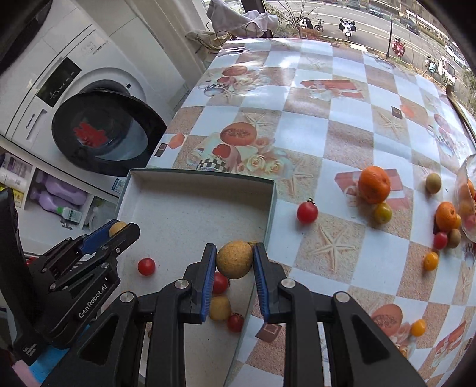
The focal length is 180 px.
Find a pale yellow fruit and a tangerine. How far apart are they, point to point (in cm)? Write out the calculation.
Pale yellow fruit: pixel (235, 255), depth ≈ 10.9 cm
Tangerine: pixel (374, 180), depth ≈ 13.6 cm
Offset across the image ≈ 14.4 cm
Depth offset = 13.6 - 10.9 = 2.7 cm
Total distance = sqrt(offset across the image^2 + depth offset^2) = sqrt(14.4^2 + 2.7^2) = 14.7 cm
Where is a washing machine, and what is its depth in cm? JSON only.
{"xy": [89, 116], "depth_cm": 37.5}
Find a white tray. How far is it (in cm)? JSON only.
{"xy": [181, 210], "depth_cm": 22.4}
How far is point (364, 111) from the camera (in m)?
0.188
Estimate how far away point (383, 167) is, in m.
0.163
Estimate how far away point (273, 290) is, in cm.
7.2
